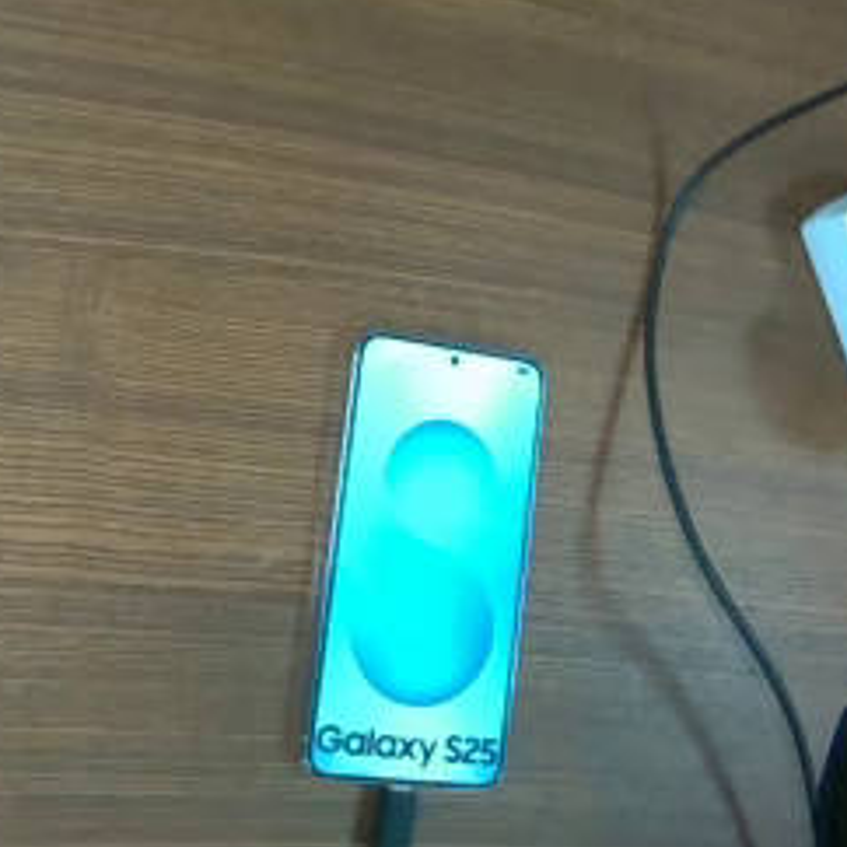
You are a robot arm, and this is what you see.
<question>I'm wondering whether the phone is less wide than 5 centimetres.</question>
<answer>No</answer>
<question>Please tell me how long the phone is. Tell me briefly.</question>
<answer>Taking its longest dimension, the phone measures about 14.5 centimetres.</answer>
